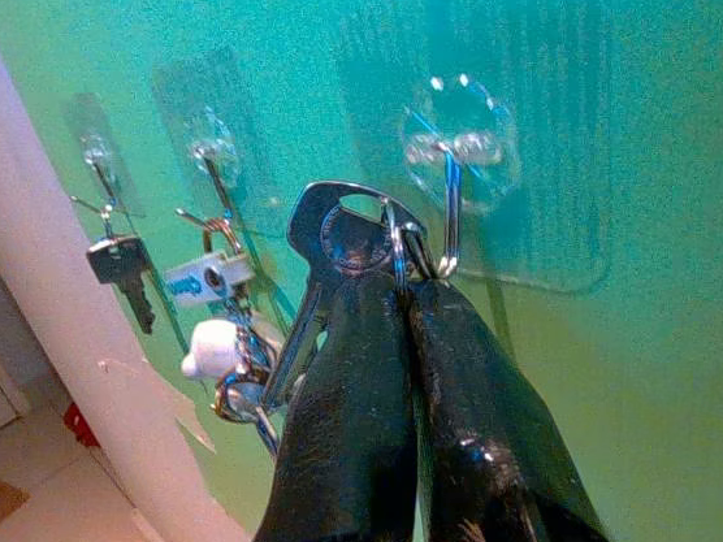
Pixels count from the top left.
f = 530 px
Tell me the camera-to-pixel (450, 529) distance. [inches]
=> 2.5
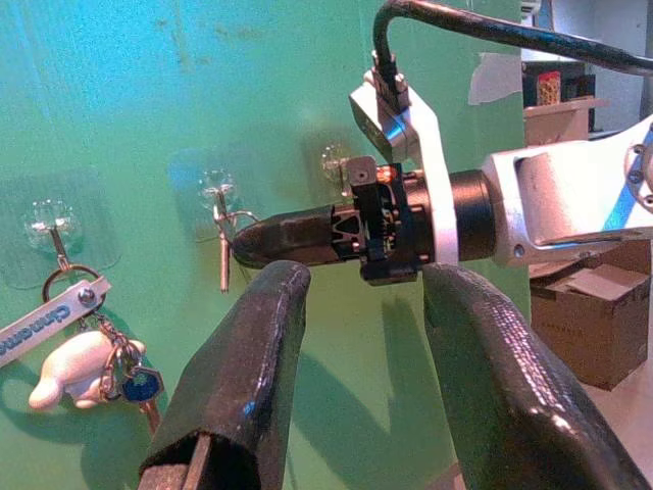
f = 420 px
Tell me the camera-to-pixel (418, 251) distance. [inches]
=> 7.9
